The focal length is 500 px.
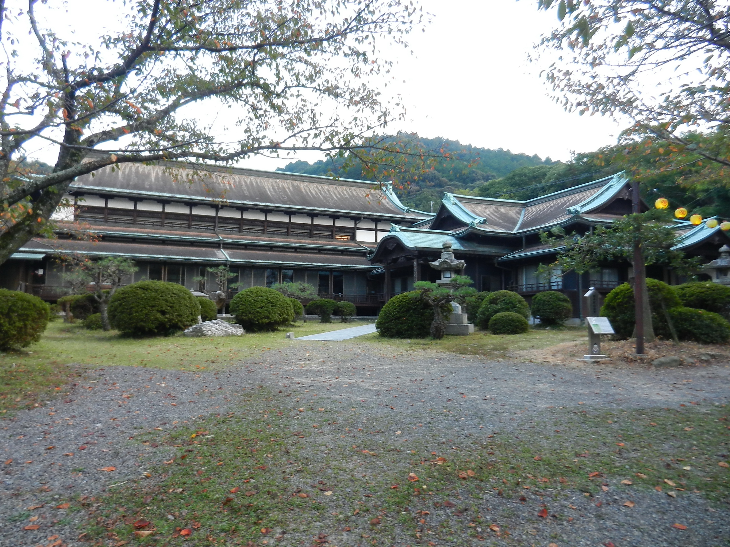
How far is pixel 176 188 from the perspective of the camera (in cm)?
2948

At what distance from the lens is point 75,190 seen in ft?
86.9

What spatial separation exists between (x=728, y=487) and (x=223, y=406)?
518 centimetres

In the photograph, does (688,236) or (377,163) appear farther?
(688,236)

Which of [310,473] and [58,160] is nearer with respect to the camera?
[310,473]

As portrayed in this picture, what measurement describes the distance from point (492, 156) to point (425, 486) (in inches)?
2782

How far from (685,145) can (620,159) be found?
655 millimetres

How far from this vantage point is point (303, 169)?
2675 inches

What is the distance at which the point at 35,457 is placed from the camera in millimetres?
4555

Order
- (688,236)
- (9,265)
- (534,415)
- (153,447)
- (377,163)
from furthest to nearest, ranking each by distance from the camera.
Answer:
(9,265) > (688,236) > (377,163) > (534,415) > (153,447)

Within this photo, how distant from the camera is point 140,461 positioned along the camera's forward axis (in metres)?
4.41

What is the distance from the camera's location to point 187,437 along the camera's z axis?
16.6 ft

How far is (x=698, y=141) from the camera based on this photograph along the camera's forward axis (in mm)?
5406

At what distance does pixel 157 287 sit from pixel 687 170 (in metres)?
13.5

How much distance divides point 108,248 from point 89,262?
12.3 metres

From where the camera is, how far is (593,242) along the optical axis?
35.7ft

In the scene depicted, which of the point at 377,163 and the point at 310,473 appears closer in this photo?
the point at 310,473

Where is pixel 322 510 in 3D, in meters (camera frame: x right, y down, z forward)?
(-0.30, 1.69, 3.54)

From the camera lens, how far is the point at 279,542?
3.17 m

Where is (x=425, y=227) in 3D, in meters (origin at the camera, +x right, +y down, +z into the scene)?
(3.79, -2.90, 31.20)

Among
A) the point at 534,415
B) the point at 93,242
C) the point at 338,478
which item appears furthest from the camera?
the point at 93,242

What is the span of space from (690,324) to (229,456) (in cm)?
1007

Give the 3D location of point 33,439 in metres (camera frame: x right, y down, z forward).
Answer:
(-3.33, 1.67, 5.01)
